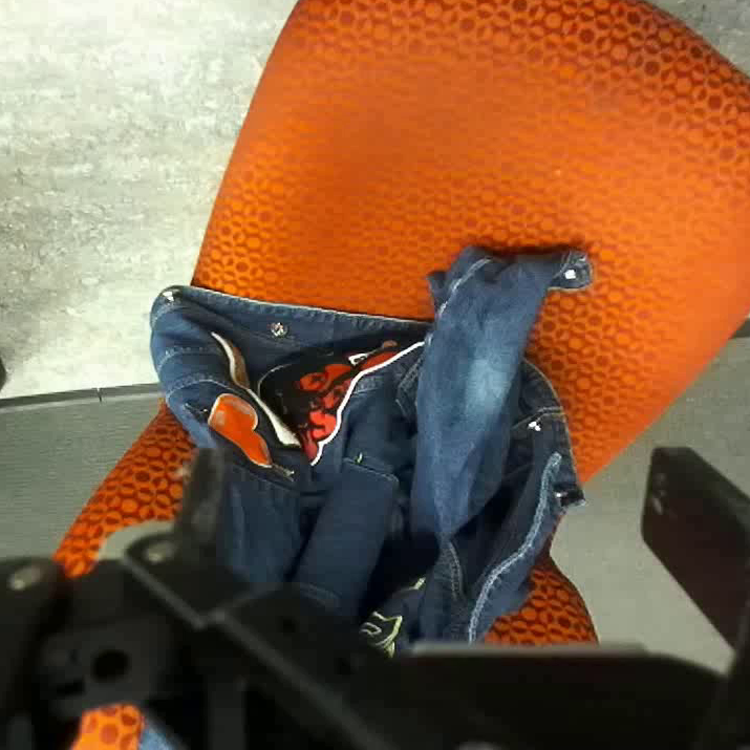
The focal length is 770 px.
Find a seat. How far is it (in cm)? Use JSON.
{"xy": [505, 122], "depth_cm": 66.1}
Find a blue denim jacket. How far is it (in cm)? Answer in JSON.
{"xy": [383, 423], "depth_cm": 68.6}
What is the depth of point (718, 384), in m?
1.366
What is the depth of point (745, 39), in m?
1.084
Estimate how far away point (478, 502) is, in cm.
63.3
